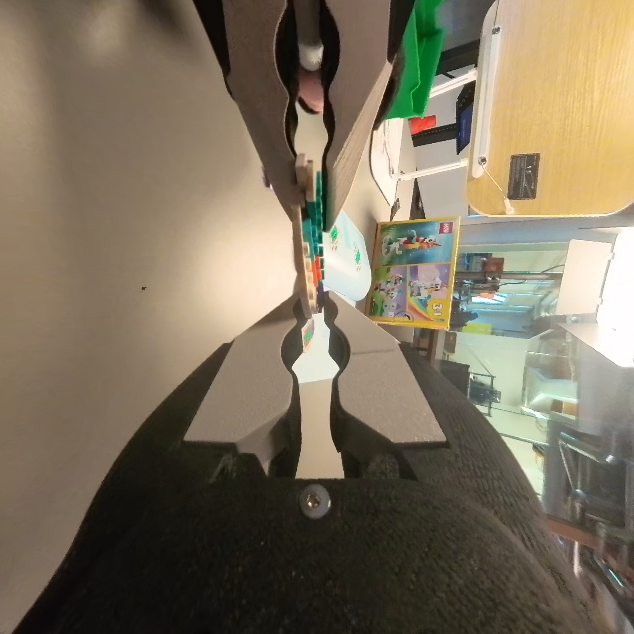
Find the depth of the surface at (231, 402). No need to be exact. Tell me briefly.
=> Estimated at 0.07 metres.
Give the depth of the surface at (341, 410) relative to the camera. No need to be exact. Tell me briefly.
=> The surface at (341, 410) sits about 0.07 metres away.
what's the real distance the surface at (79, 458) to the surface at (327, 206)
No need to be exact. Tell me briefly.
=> I get 0.18 metres.
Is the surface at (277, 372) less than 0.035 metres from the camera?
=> Nope.
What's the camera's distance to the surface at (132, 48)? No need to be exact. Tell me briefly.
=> Depth: 0.14 metres.
